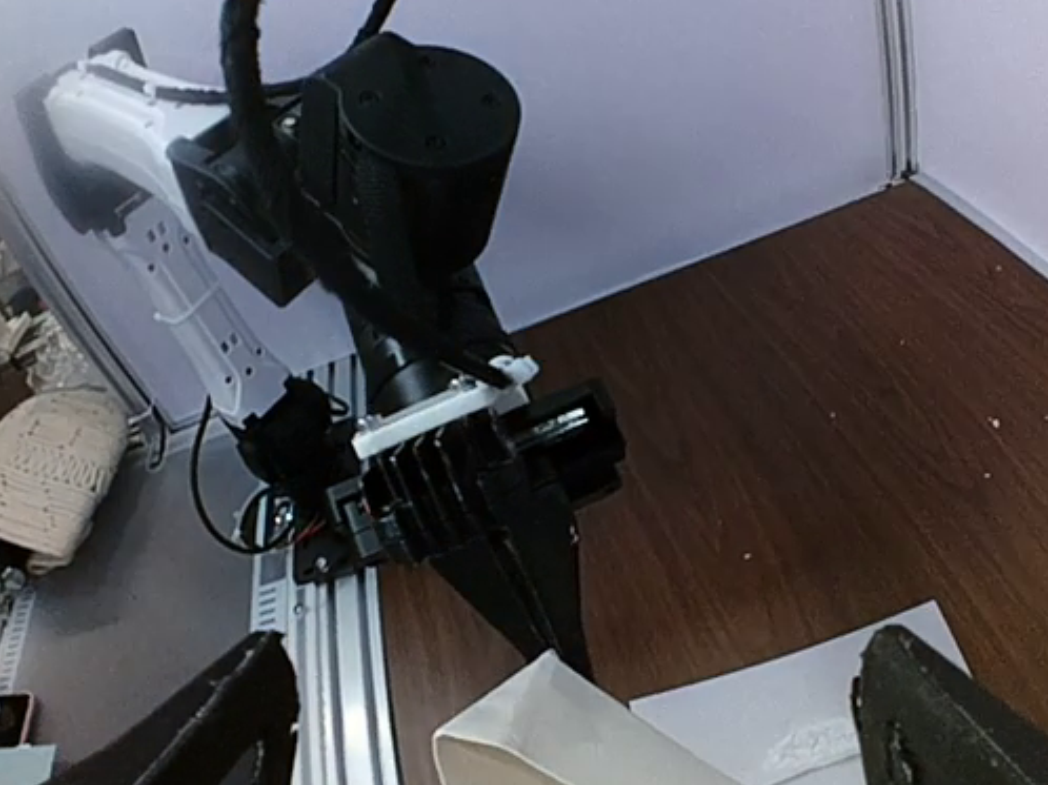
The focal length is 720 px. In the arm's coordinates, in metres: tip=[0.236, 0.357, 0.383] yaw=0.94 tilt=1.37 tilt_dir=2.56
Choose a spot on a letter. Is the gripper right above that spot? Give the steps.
Letter: at (556, 748)
Spot straight below the gripper: below the picture
Gap right in the picture ≈ -0.021 m
Gap up in the picture ≈ 0.013 m
Picture right, in the arm's axes = (cos(yaw), sin(yaw)) = (cos(0.94), sin(0.94)) = (0.590, 0.808)
Picture up, in the arm's axes = (-sin(yaw), cos(yaw)) = (-0.808, 0.590)
Move = gap right * picture right + gap up * picture up = -0.021 * (0.590, 0.808) + 0.013 * (-0.808, 0.590) = (-0.023, -0.009) m
New position = tip + move = (0.236, 0.357) + (-0.023, -0.009) = (0.213, 0.348) m
Distance to move = sqrt((-0.023)^2 + (-0.009)^2) = 0.025 m
Lined up (within 0.02 m)? 0.025 >= 0.02, so no
